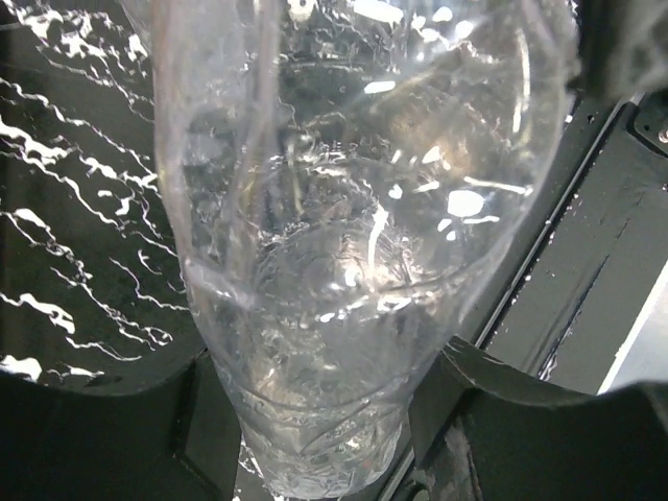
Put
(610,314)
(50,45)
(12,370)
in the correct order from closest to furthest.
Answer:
(12,370)
(50,45)
(610,314)

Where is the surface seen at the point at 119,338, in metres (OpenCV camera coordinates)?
(-0.187, 0.073, 0.350)

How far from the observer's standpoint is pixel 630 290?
408 millimetres

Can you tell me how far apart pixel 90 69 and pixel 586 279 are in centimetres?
51.3

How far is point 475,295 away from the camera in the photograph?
0.398 meters

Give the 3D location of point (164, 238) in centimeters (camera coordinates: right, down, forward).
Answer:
(-15.2, -1.4, 36.1)

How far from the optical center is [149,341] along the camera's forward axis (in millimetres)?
353

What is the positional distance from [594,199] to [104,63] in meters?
0.492

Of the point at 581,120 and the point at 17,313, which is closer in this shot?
the point at 17,313

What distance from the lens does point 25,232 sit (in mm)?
348

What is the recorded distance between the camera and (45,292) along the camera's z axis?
346 millimetres

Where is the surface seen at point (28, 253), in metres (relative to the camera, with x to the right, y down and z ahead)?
(-0.265, -0.001, 0.347)

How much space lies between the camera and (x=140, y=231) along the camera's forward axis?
359 mm

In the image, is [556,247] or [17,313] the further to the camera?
[556,247]

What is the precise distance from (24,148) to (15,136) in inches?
0.53

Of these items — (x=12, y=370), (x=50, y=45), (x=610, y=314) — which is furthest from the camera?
(x=610, y=314)

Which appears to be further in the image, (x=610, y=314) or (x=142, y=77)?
(x=610, y=314)

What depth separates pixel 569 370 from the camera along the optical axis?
394mm

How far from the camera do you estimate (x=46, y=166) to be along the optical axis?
354 millimetres

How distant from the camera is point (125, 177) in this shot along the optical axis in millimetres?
361

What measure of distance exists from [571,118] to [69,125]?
19.25 inches

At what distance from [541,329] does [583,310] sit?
5.0cm

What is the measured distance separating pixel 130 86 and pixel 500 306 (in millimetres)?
406
